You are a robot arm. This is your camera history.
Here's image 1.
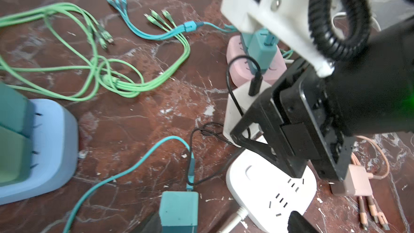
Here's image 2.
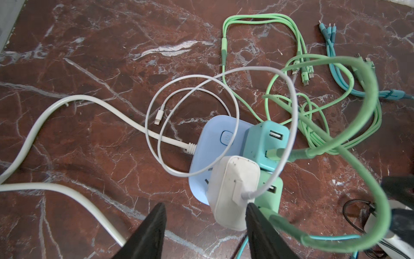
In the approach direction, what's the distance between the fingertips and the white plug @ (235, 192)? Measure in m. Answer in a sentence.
The approach-axis offset between the TCP and the white plug @ (235, 192) is 0.010 meters.
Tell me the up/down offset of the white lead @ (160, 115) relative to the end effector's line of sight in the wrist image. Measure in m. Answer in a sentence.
Aligning the fingers with the white lead @ (160, 115), as seen in the wrist camera, takes a vertical move of 0.016 meters up.
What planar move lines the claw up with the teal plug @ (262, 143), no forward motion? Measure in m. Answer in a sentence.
To aim the arm at the teal plug @ (262, 143), jog it 0.050 meters to the right and 0.021 meters up.
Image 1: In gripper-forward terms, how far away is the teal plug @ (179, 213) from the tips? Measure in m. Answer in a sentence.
Ignoring sideways offset, the teal plug @ (179, 213) is ahead of the fingertips along the approach axis by 0.053 meters.
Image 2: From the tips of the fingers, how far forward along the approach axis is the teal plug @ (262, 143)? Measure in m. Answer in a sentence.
The along-axis distance from the fingertips to the teal plug @ (262, 143) works out to 0.045 meters.
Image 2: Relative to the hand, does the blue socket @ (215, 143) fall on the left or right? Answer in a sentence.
The blue socket @ (215, 143) lies to the gripper's right.
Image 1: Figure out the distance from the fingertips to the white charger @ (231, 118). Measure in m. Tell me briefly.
Distance from the fingertips to the white charger @ (231, 118): 0.102 meters.
